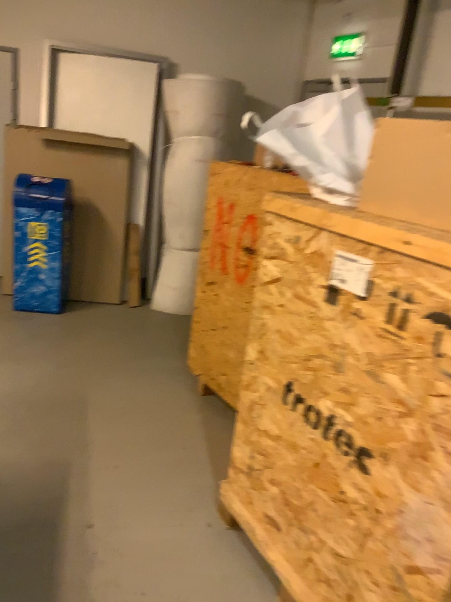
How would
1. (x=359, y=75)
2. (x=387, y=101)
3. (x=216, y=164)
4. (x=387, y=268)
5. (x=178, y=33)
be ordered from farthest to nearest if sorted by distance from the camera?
(x=178, y=33) → (x=359, y=75) → (x=387, y=101) → (x=216, y=164) → (x=387, y=268)

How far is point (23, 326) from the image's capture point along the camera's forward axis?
378 centimetres

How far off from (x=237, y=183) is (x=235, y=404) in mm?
1206

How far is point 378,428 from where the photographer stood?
135cm

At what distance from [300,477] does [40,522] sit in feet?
3.53

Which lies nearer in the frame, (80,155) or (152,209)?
(80,155)

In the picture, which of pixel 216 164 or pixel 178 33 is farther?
pixel 178 33

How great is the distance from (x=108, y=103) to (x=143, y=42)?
624 mm

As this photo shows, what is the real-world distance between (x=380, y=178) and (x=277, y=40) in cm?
381

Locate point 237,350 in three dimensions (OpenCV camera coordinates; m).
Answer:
(0.07, 0.31, 2.73)

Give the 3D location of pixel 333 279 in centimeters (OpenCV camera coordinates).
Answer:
(32, -4, 147)

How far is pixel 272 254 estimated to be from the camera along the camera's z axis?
1723 millimetres

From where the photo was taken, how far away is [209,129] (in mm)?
4102

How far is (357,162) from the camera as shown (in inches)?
63.3

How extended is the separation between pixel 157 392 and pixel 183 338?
2.96 ft

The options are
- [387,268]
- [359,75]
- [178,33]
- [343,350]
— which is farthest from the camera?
[178,33]

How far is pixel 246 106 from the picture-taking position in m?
4.68

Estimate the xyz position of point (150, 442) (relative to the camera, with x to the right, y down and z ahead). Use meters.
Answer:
(-0.39, 0.77, 2.60)

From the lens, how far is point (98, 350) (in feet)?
11.8

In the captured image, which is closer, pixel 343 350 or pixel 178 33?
pixel 343 350

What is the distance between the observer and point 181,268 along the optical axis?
4.39 metres

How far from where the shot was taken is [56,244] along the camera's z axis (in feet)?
13.2

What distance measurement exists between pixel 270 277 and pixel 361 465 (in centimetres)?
68
